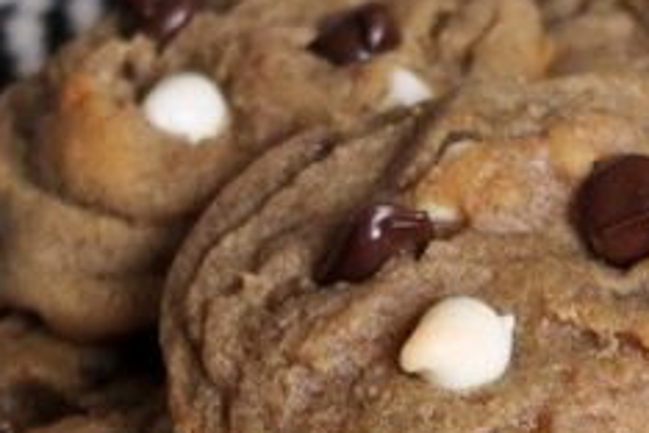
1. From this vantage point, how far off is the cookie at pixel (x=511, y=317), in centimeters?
46.6
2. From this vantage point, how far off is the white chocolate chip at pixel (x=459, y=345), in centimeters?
46.1
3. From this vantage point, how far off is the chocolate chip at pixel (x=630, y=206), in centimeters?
47.3
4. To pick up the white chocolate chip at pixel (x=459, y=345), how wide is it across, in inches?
0.4
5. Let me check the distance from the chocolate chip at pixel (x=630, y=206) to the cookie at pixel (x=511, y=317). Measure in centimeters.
1.7
